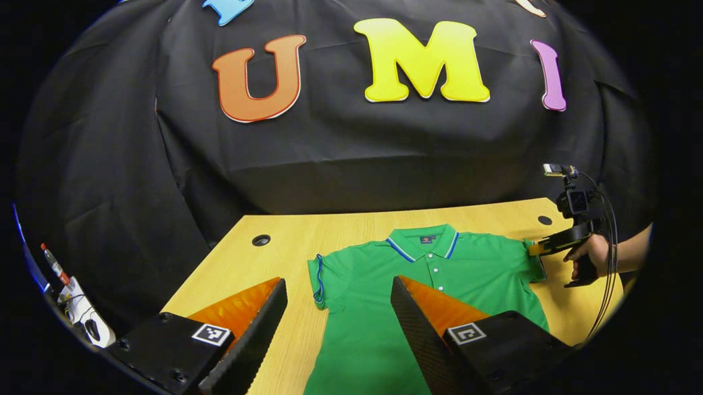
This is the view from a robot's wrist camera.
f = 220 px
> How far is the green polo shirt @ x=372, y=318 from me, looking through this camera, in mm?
~286 mm
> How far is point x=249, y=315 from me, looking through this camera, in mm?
~88 mm
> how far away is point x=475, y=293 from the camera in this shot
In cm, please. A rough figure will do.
~29 cm
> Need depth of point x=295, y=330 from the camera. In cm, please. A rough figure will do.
~28 cm
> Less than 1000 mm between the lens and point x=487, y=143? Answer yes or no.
yes
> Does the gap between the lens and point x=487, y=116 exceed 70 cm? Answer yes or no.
no
